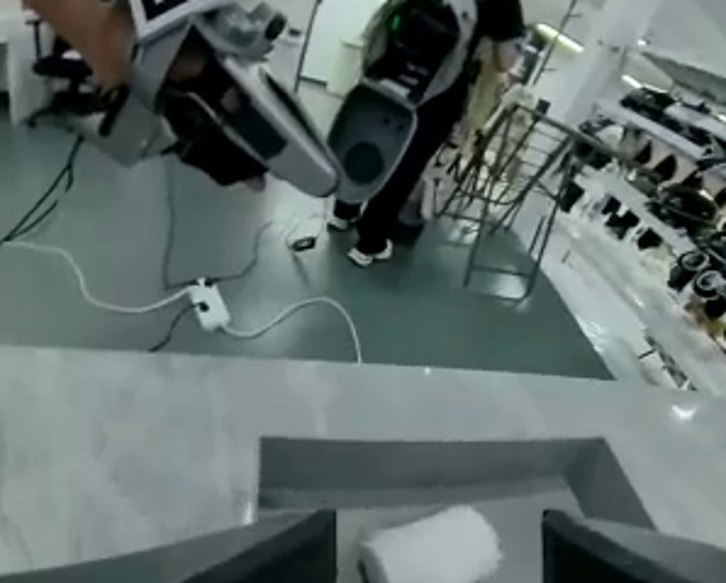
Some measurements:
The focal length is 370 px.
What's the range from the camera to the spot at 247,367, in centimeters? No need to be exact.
27
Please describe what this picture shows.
The tilted view shows a white object in a grey recess between two dark gripper fingers, with robotic equipment, a standing person, cables on a green floor and cluttered shelves beyond.
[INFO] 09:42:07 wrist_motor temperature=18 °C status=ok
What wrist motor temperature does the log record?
18 °C
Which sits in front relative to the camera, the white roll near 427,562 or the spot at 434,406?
white roll near 427,562
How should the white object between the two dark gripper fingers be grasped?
Gently, with light, even pressure.
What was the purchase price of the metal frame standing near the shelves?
The photo cannot show its price.
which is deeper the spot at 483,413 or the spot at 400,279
spot at 400,279
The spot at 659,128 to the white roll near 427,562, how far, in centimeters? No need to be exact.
222
